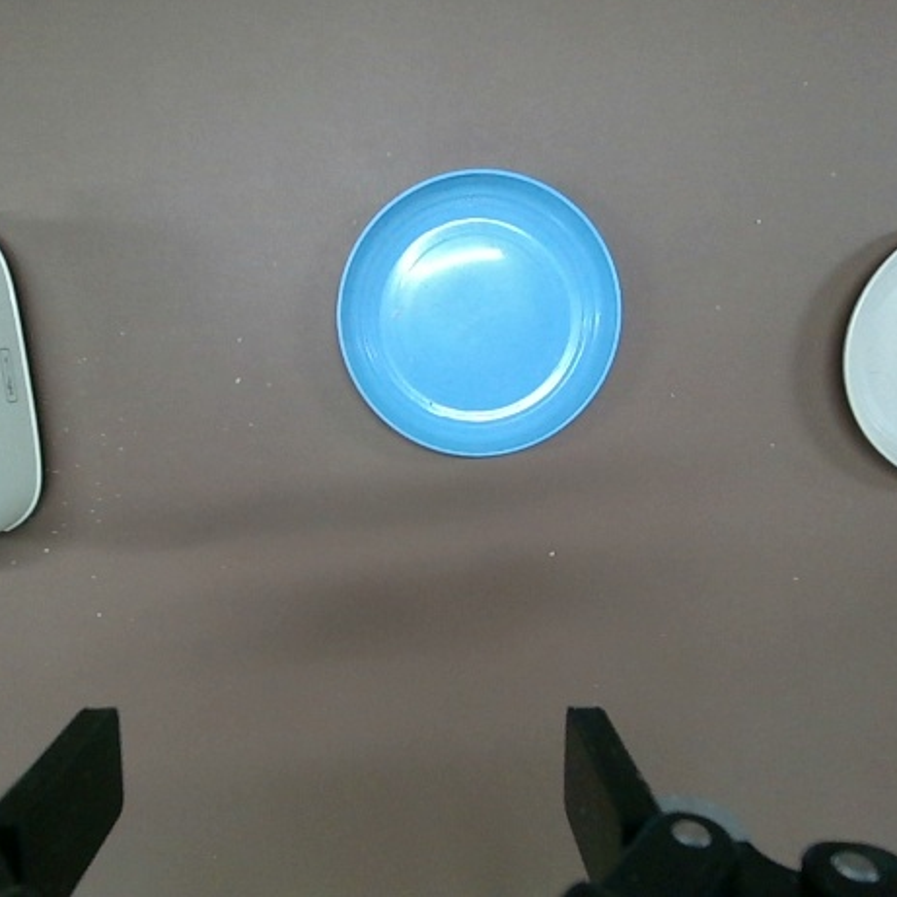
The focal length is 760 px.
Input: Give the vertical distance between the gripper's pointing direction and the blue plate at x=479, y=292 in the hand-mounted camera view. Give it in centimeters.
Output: Up: 13 cm.
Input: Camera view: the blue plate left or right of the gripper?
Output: Right.
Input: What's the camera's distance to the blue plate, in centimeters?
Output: 54 cm.
